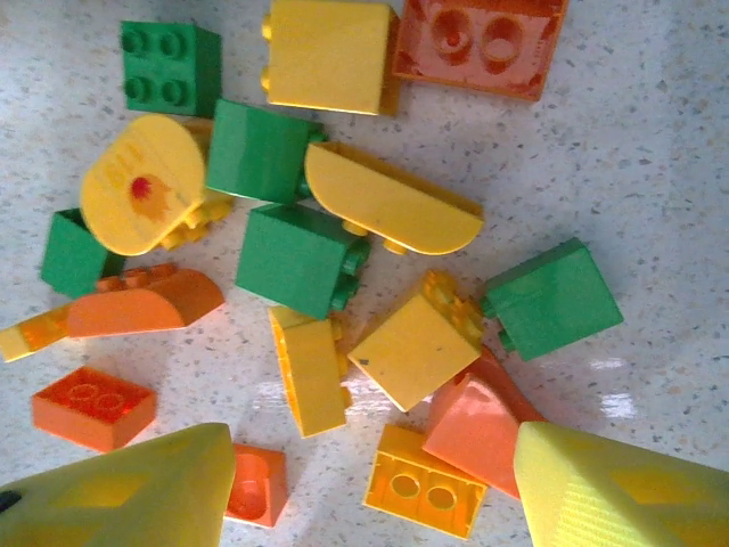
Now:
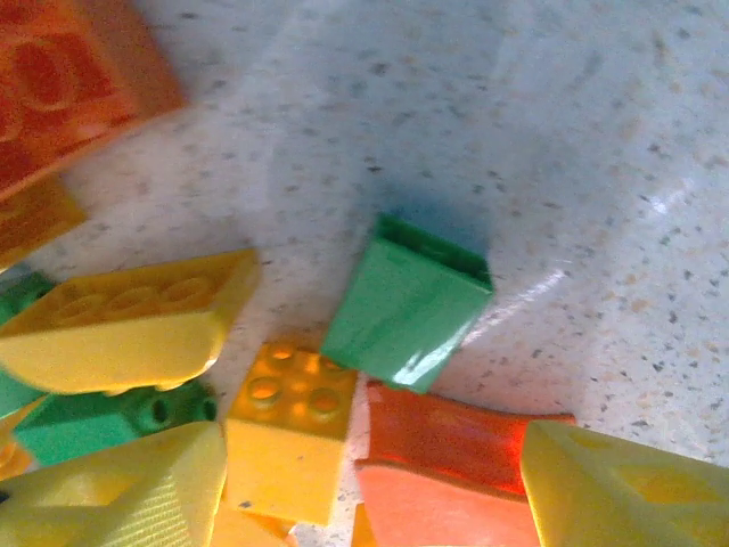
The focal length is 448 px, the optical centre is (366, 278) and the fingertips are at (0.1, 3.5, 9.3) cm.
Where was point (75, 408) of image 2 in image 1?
[315, 224]
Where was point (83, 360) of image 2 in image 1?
[371, 198]
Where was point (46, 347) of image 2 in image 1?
[356, 176]
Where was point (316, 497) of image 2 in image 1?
[421, 385]
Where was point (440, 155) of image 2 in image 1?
[637, 228]
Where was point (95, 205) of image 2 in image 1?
[407, 113]
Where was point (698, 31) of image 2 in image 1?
out of view
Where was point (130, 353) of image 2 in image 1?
[406, 212]
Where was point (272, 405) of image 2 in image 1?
[447, 304]
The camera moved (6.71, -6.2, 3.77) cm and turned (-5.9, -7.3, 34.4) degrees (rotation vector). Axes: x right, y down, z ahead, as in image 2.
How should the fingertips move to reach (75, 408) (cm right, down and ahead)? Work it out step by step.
Match in image 1: (315, 224)
Lens distortion: small
Corrected for the turn = (315, 224) rotated by (5.9, 7.3, -34.4) degrees = (334, 202)
Parallax in x = 334 − 75 = 259 px
Pixels from centre = 334 − 366 = -32 px
Depth = (focal length × move right − pixels from centre × move ahead) ÷ parallax = (448 × 6.71 − (-32) × 3.77) ÷ 259 = (3006.08 − (-120.64)) ÷ 259 = 3126.72 ÷ 259 = 12.1 cm
Right of the camera ≈ -8.0 cm
Down from the camera ≈ 3.6 cm
From the fingertips = (right, down, depth) − fingertips = (-8.0, 3.6, 12.1) − (0.1, 3.5, 9.3) = (-8.1, 0.1, 2.8) cm
Between the fingers? no
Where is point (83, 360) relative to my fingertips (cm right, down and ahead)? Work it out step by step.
Match in image 1: (371, 198)
Lens distortion: small
Corrected for the turn = (371, 198) rotated by (5.9, 7.3, -34.4) degrees = (365, 146)
Parallax in x = 365 − 83 = 282 px
Pixels from centre = 365 − 366 = -1 px
Depth = (focal length × move right − pixels from centre × move ahead) ÷ parallax = (448 × 6.71 − (-1) × 3.77) ÷ 282 = (3006.08 − (-3.77)) ÷ 282 = 3009.85 ÷ 282 = 10.7 cm
Right of the camera = (x − centre x) × depth ÷ focal length = (83 − 366) × 10.7 ÷ 448 = -6.8 cm
Down from the camera = (y − centre y) × depth ÷ focal length = (360 − 278) × 10.7 ÷ 448 = 2.0 cm
From the fingertips = (right, down, depth) − fingertips = (-6.8, 2.0, 10.7) − (0.1, 3.5, 9.3) = (-6.9, -1.5, 1.4) cm
Between the fingers? no
